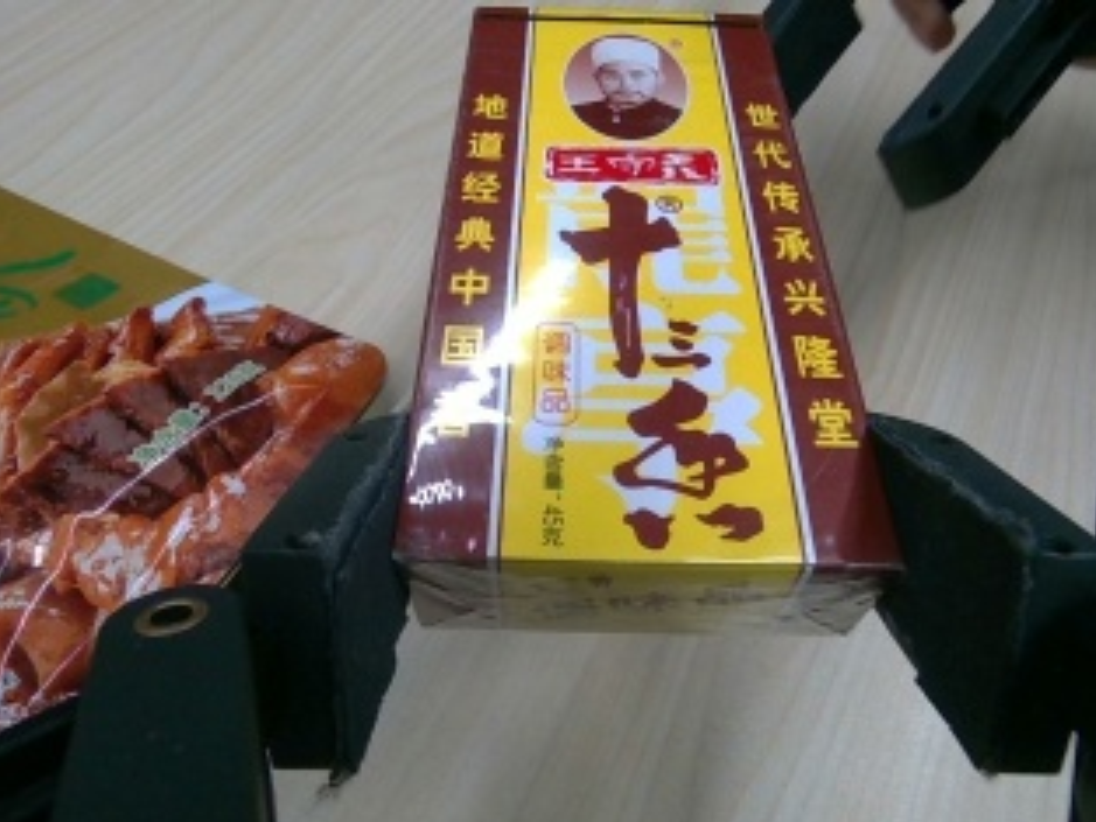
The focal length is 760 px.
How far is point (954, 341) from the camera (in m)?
0.234
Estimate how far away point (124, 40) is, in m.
0.320
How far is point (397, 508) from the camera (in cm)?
7.5
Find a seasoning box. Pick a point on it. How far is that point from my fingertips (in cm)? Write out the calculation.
Where the fingertips would meet: at (639, 463), depth: about 11.2 cm
Seasoning box: at (646, 494), depth: about 7.6 cm
Forward = object depth - fingertip depth = 7.6 - 11.2 = -3.6 cm
Right of the fingertips: about -0.3 cm
Down from the fingertips: about 0.1 cm
Straight-line distance = sqrt(forward^2 + right^2 + down^2) = sqrt((-3.6)^2 + (-0.3)^2 + 0.1^2) = 3.6 cm
